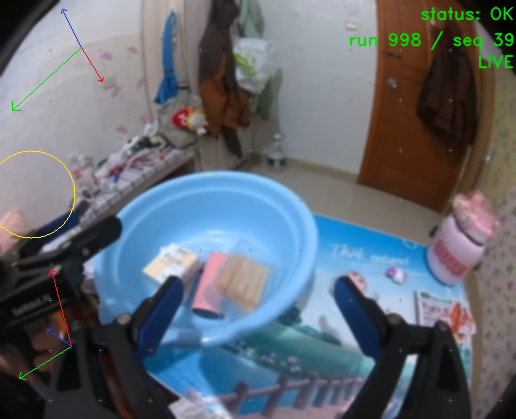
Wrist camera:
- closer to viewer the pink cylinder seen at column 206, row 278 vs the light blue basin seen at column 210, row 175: The pink cylinder.
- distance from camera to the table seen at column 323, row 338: 192mm.
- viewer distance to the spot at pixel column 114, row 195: 689mm.
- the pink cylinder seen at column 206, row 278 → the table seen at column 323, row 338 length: 156mm.
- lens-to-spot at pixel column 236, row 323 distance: 122mm.
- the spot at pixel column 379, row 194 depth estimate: 1392mm.
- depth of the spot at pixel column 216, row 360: 174mm.
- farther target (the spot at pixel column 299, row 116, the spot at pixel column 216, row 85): The spot at pixel column 299, row 116.
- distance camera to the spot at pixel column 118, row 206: 729mm.
